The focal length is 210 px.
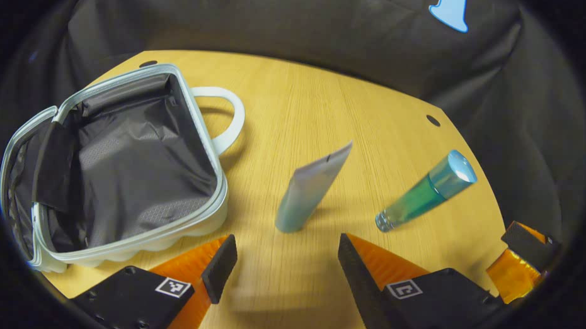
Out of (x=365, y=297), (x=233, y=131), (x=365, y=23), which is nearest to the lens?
(x=365, y=297)

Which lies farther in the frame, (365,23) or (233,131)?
(365,23)

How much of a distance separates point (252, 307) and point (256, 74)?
48.6 centimetres

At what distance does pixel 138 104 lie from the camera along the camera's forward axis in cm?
27.0

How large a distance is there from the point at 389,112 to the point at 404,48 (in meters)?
0.236

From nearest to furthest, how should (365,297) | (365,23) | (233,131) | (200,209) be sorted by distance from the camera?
(365,297) < (200,209) < (233,131) < (365,23)

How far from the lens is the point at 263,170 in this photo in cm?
25.7

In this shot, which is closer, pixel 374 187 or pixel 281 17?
pixel 374 187

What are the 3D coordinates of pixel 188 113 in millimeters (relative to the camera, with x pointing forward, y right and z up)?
(215, -127, 70)

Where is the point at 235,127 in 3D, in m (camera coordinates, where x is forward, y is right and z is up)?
(0.237, -0.070, 0.052)

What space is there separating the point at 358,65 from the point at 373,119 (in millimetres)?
220

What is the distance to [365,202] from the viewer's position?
25.6 centimetres

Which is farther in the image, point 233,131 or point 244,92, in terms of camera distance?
point 244,92

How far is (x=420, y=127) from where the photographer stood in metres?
0.428

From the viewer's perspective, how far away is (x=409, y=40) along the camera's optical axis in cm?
37.9

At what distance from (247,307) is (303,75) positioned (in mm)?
526

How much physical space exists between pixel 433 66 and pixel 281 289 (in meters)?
0.693

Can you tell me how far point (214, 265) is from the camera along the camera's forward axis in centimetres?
9.6

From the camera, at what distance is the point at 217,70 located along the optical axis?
0.405 m

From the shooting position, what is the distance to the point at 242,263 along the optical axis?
17.8 centimetres

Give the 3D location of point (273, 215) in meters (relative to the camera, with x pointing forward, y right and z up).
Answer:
(0.219, -0.022, -0.065)

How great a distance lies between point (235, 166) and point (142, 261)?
0.179 m

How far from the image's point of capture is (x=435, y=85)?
0.482 meters
